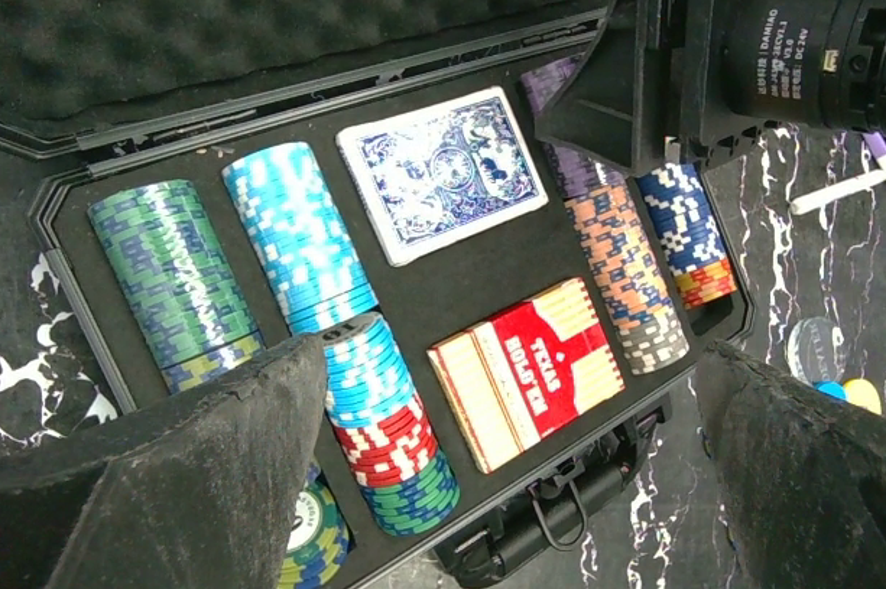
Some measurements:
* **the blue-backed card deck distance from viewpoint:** 30.1 centimetres.
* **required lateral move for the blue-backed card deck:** Left.
